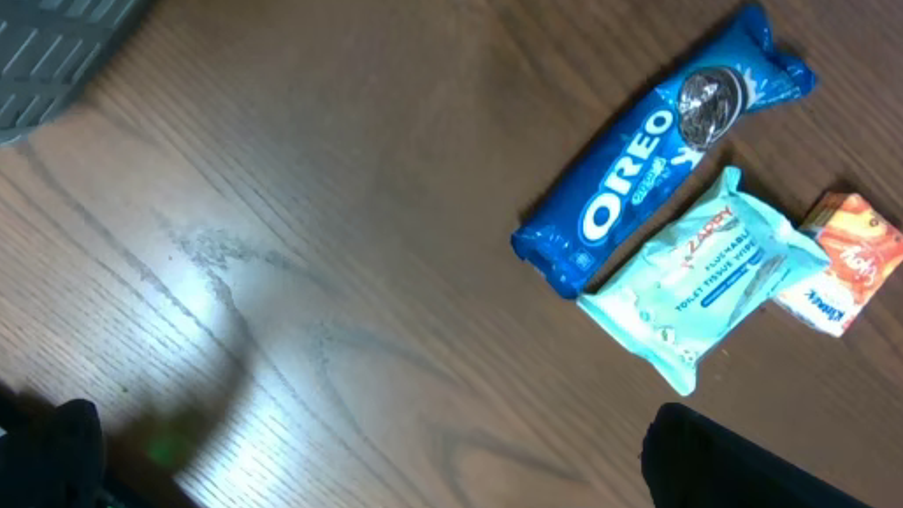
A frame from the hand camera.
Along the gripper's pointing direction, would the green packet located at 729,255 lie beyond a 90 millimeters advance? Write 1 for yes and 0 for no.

1

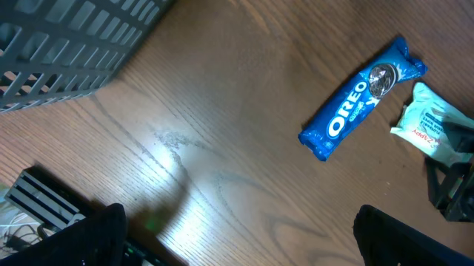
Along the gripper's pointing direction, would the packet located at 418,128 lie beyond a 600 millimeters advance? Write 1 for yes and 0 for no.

0

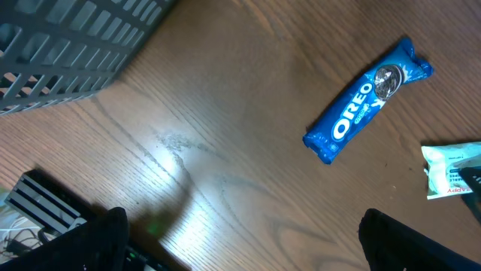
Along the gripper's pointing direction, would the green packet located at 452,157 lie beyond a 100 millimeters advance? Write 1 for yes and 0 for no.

1

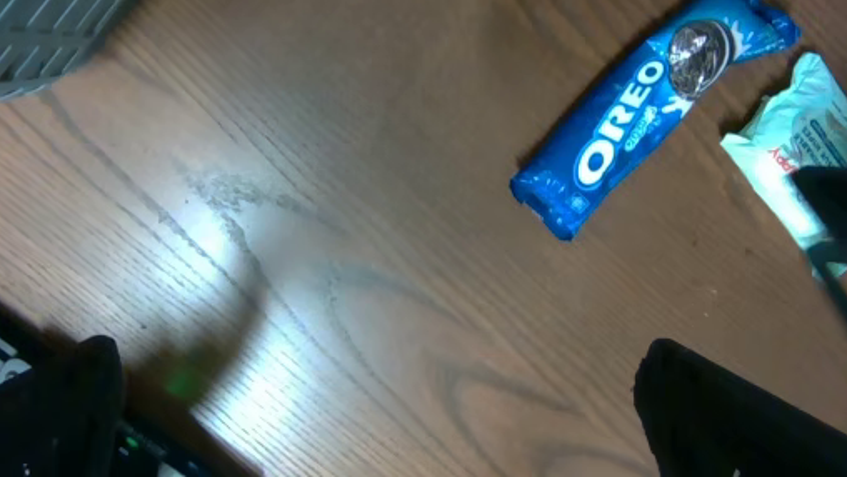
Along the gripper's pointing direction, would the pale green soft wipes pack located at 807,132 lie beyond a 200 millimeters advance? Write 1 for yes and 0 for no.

1

